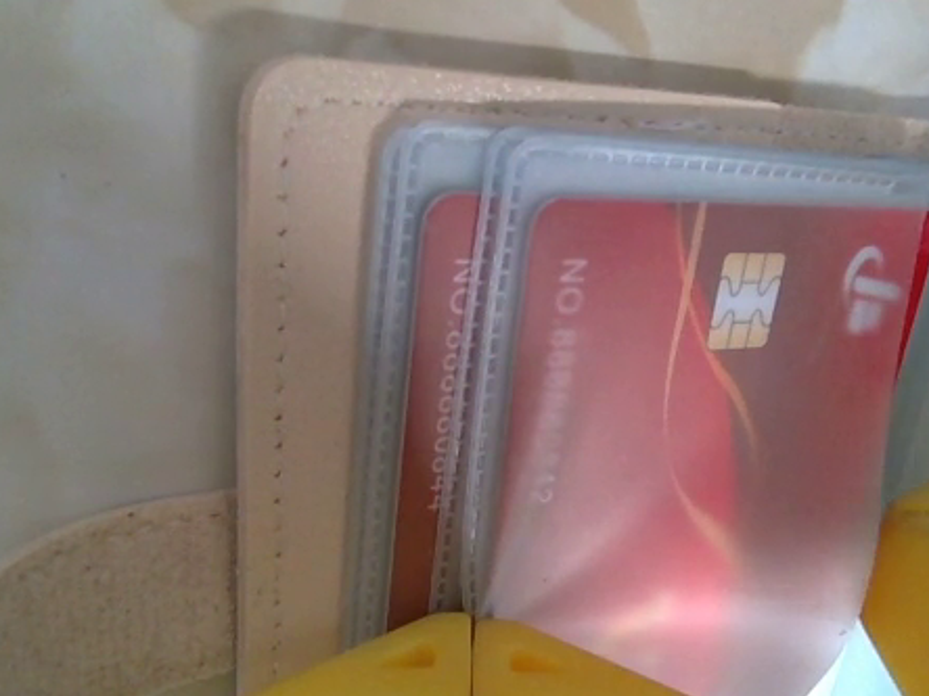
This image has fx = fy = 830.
Does a rightward nudge carry the tan stitched card holder @ (302, 375) toward the centre or away from the centre of the image?
Answer:
toward the centre
If the picture were mirrored horizontally, on which side of the white emblem @ (871, 291) would the red credit card @ (689, 416) show up, left or right?
Answer:
right
To stop the red credit card @ (689, 416) from being pushed sideways into the white emblem @ (871, 291), which side of the red credit card @ (689, 416) should a stopper go on, right or left, as the camera sees it?
Answer:
right
Reading the image line by line, starting at the top like a page of text, which of the curved tan strap @ (40, 667) or the gold chip @ (750, 299) comes earlier?
Answer:
the gold chip
Suppose someone mistakenly exchanged the positions of the curved tan strap @ (40, 667) and the gold chip @ (750, 299). Would the gold chip @ (750, 299) end up on the left or right of the curved tan strap @ (40, 667) from this camera's view?
Answer:
left
If something struck the gold chip @ (750, 299) on its right as seen in the photo, would the gold chip @ (750, 299) move toward the middle or the edge of the frame?
Answer:
the middle
